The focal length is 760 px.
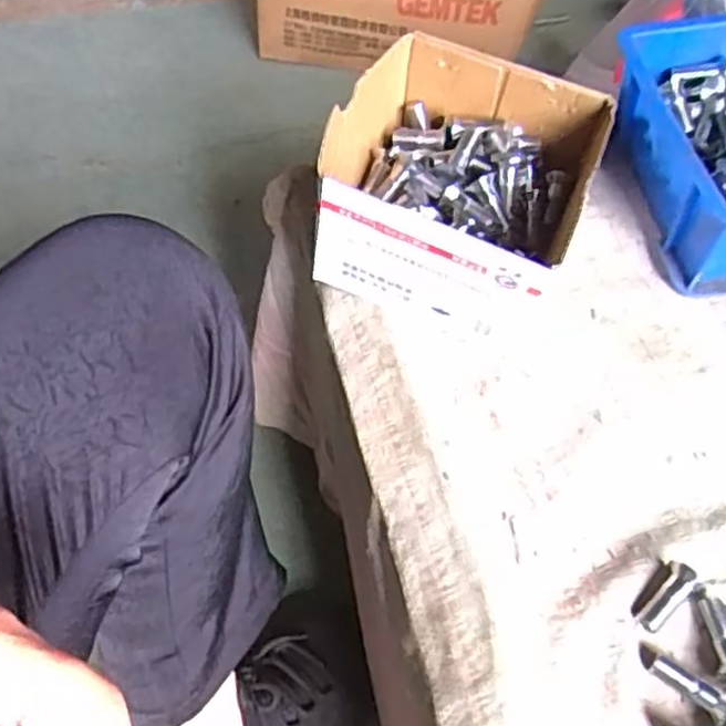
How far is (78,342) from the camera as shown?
33.1 centimetres

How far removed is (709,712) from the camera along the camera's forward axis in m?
0.34

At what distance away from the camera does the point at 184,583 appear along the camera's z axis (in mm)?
412

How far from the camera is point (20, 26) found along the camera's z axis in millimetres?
1074

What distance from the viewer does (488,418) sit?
0.42m

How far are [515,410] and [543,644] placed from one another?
4.89 inches

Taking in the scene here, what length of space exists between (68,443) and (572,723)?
252 mm

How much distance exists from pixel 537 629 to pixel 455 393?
0.13 metres

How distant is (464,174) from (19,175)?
667mm

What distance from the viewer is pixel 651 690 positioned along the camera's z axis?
1.147 ft

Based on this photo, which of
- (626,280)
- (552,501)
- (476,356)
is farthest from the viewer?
(626,280)

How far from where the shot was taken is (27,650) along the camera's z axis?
222 millimetres

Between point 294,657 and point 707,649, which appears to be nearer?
point 707,649

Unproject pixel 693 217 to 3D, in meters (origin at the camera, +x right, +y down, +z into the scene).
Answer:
(0.194, -0.086, 0.450)

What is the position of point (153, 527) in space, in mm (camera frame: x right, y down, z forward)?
(-107, 84, 388)

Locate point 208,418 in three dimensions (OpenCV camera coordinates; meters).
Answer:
(-0.076, 0.027, 0.372)

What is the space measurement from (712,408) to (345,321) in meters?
0.21

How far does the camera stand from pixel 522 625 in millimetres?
359

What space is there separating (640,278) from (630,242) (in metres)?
0.03

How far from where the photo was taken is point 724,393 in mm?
441

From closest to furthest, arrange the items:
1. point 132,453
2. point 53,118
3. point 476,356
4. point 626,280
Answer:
point 132,453 → point 476,356 → point 626,280 → point 53,118

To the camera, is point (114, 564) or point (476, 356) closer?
point (114, 564)

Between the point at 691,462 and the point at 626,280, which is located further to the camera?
the point at 626,280
